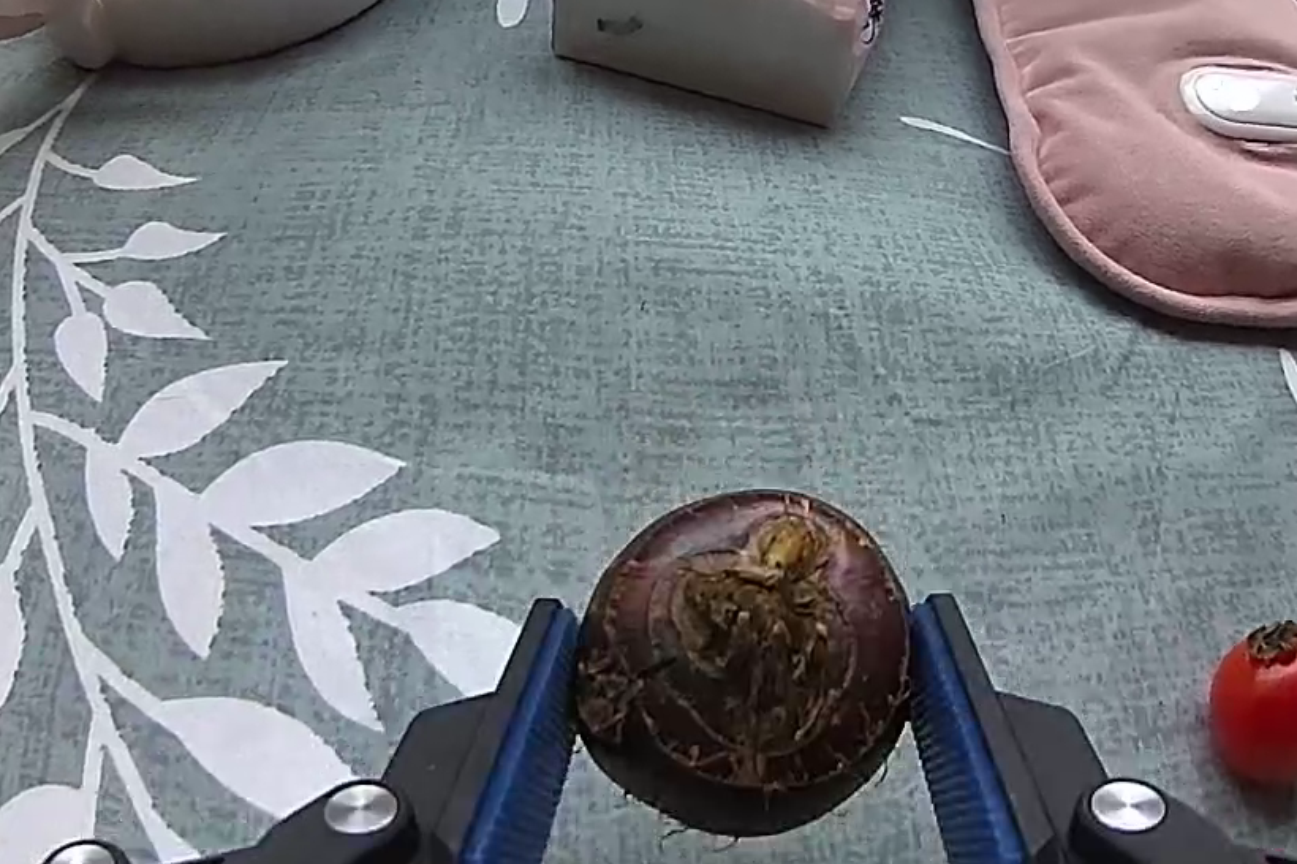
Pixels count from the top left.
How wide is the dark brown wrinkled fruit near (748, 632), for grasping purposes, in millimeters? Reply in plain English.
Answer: Best guess: 38 millimetres.
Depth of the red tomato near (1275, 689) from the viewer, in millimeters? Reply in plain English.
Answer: 149 millimetres, roughly.
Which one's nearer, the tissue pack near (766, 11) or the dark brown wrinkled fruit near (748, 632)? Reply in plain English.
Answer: The dark brown wrinkled fruit is nearer.
